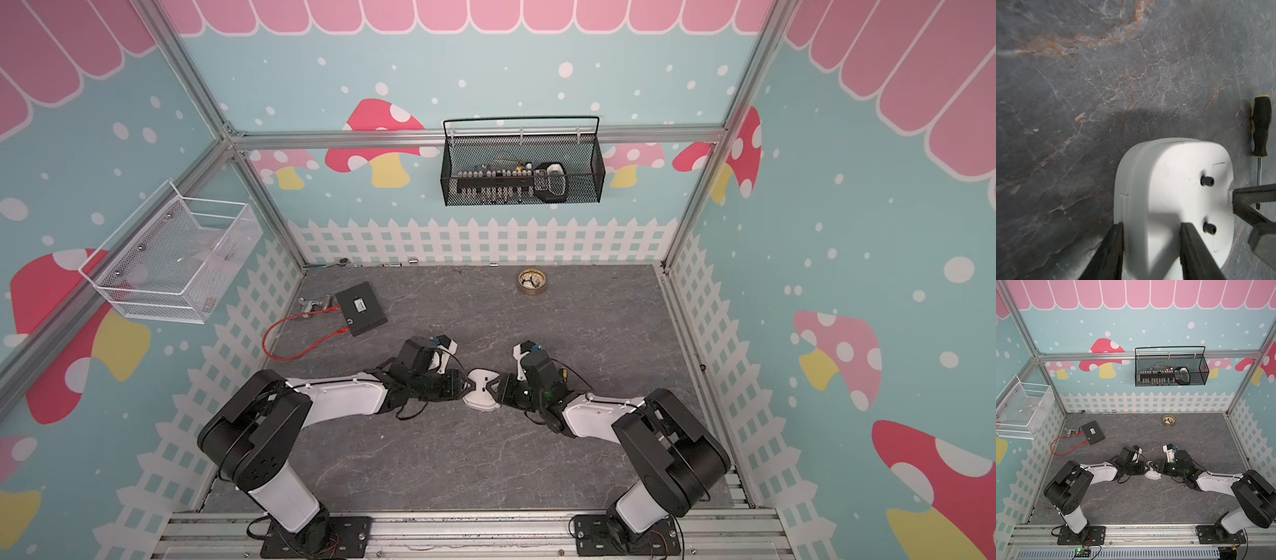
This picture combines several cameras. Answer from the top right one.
[request] Left of the end effector or right of it, where's the screwdriver @ (x=1261, y=126)?
[reply] Right
[request] Relative to the claw's center line in the wrist camera, how far up or down is the screwdriver @ (x=1261, y=126)?
[reply] Up: 0.3 cm
[request] How much more must the gripper move forward for its fingers to be level with the screwdriver @ (x=1261, y=126)?
[reply] Approx. 15.0 cm
